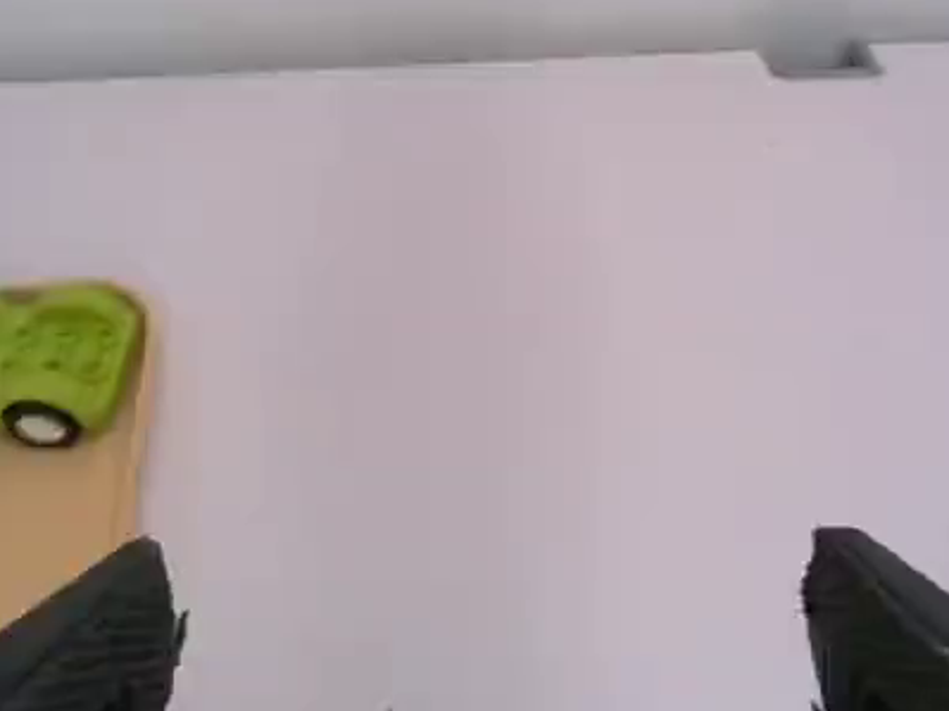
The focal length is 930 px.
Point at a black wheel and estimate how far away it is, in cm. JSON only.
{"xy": [32, 422], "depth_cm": 34.3}
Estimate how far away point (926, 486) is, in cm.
34.9
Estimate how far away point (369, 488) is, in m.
0.346
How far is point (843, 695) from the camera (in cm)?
8.6
